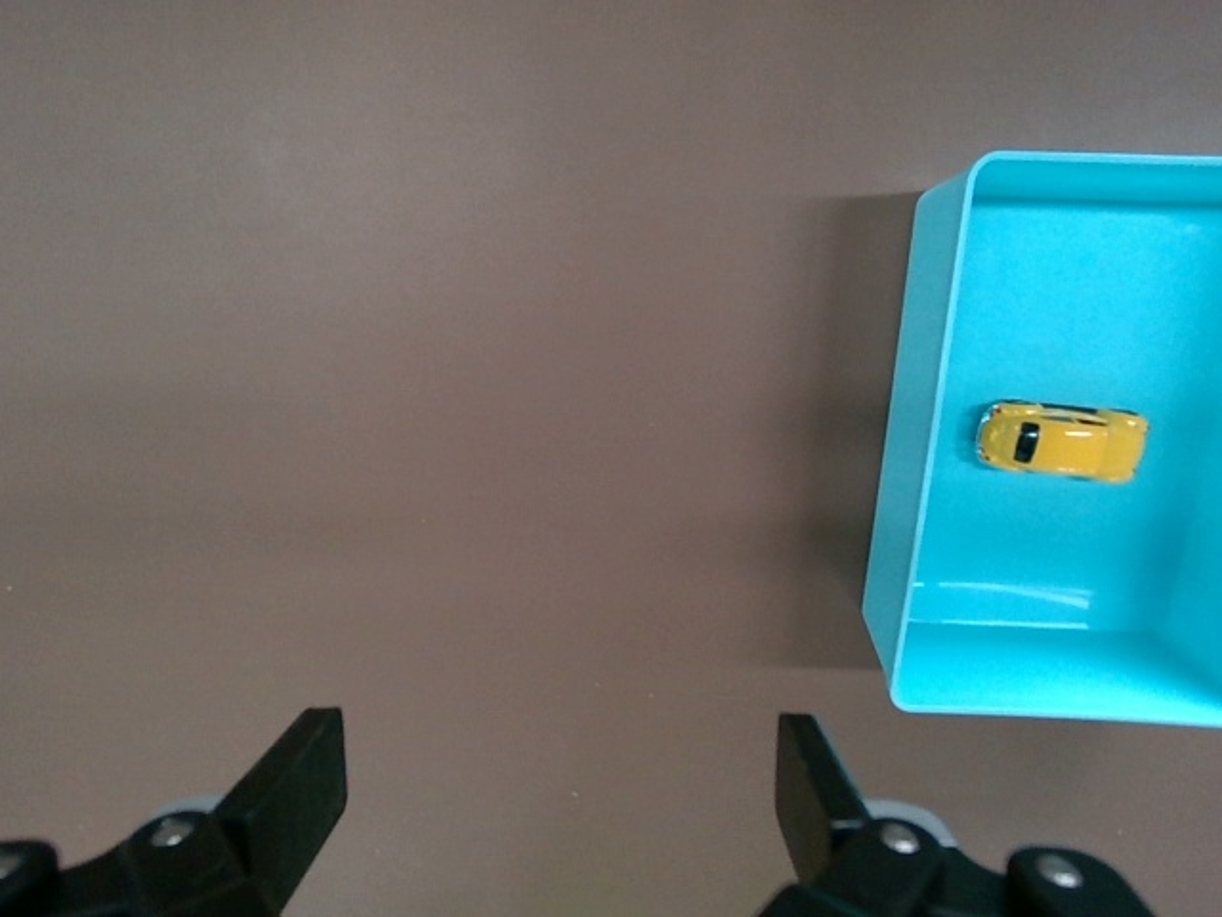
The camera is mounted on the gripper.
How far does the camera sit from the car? 0.468m.
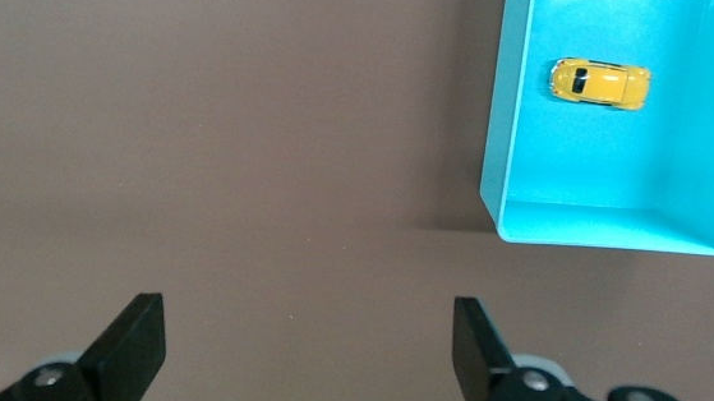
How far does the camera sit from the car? 0.517m.
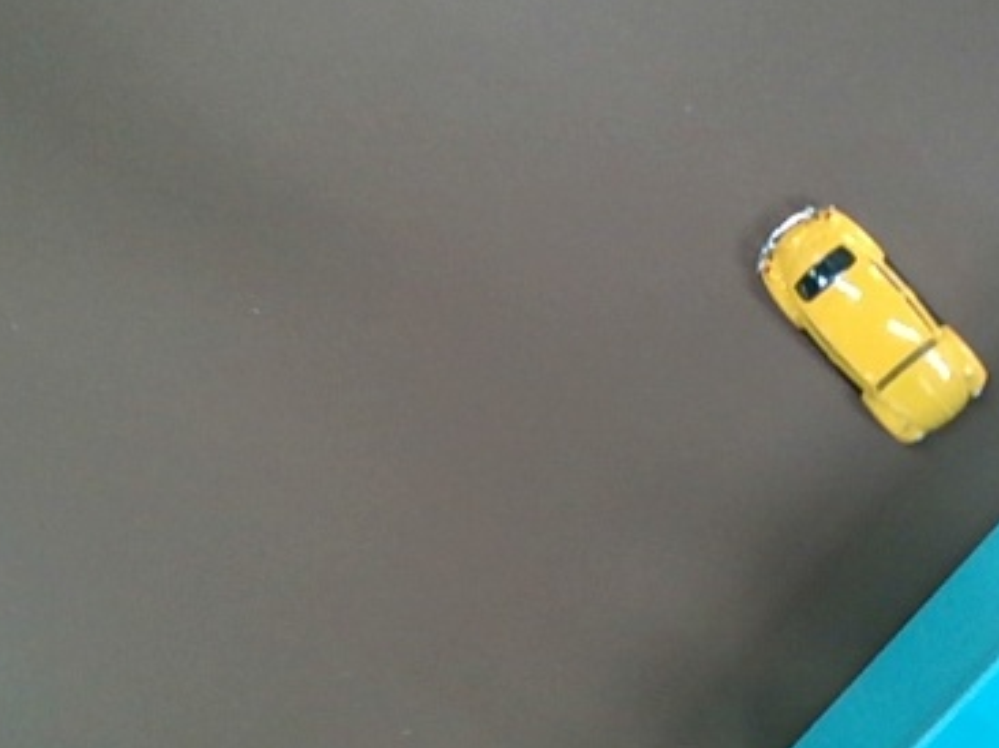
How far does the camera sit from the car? 0.425m.
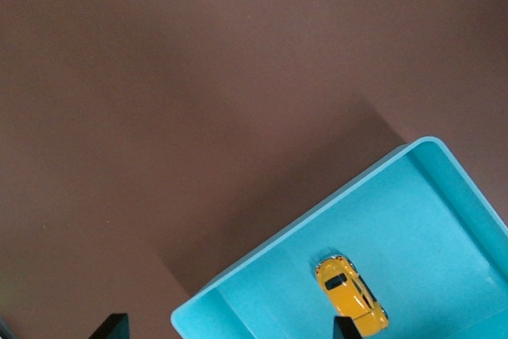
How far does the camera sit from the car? 0.391m.
